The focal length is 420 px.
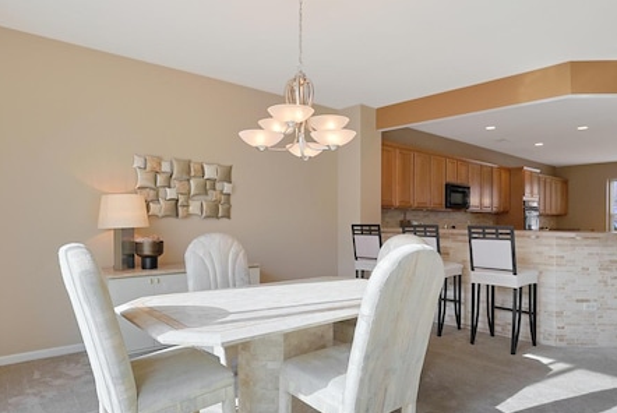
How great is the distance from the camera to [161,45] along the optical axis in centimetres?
361

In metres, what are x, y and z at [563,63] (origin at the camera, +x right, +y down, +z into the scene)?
(2.30, -1.28, 3.82)

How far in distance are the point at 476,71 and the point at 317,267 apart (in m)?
2.77

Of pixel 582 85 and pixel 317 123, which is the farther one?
pixel 582 85

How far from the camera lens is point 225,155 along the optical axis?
14.6 feet

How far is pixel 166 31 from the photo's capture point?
11.0ft

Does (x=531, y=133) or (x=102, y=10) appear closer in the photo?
(x=102, y=10)

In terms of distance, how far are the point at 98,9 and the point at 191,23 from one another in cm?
62

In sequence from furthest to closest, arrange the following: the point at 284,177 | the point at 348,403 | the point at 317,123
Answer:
the point at 284,177 → the point at 317,123 → the point at 348,403

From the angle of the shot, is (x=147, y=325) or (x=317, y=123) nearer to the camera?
(x=147, y=325)

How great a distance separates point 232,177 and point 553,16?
3105mm

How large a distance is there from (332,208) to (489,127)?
2721 mm

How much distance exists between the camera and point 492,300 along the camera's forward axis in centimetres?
398

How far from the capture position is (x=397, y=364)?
1708 millimetres

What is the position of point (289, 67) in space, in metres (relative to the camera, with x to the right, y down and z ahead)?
(-0.17, -1.30, 4.07)

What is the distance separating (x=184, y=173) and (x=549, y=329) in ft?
12.1

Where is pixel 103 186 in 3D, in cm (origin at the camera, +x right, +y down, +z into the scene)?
(-174, -17, 369)

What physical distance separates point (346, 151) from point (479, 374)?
10.6 ft

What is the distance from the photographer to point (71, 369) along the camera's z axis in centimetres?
307

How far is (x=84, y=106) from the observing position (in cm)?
362

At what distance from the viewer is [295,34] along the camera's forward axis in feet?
11.1

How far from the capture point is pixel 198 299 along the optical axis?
2319 millimetres

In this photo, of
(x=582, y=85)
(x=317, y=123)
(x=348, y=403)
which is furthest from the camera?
(x=582, y=85)
